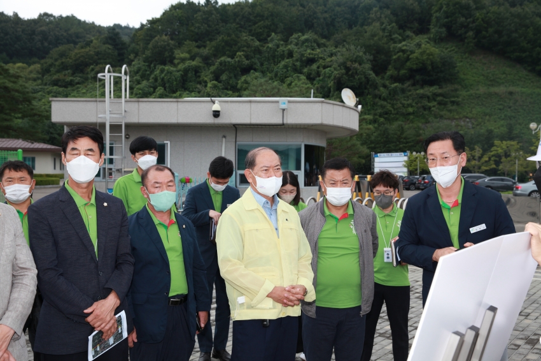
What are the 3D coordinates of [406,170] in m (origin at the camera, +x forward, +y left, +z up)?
(37.78, -11.06, 0.80)

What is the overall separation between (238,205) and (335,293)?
1102mm

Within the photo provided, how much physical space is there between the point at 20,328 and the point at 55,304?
0.25m

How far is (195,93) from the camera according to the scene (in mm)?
62094

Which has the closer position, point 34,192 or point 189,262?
point 189,262

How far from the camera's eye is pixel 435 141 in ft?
11.3

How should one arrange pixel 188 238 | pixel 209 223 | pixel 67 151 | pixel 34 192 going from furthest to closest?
pixel 34 192 → pixel 209 223 → pixel 188 238 → pixel 67 151

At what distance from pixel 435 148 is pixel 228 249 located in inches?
66.0

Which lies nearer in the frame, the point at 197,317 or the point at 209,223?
the point at 197,317

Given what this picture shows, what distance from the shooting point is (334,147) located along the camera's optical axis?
3650 cm

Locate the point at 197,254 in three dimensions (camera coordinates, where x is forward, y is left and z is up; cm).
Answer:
(380, 60, -60)

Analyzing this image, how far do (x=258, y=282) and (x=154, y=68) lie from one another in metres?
74.2

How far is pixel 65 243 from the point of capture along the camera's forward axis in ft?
9.18

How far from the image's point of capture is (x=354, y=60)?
76.4 metres

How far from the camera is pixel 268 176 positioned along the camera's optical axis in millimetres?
3307

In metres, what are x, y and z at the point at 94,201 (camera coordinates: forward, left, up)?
(3.03, 1.15, -0.14)

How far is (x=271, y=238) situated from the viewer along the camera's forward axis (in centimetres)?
315

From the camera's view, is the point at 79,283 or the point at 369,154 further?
the point at 369,154

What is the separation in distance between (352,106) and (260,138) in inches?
182

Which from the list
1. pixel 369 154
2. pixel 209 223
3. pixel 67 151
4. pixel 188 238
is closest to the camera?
pixel 67 151

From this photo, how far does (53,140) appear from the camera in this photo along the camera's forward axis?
2516 inches

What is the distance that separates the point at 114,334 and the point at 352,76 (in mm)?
75580

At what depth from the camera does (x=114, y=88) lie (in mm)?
56906
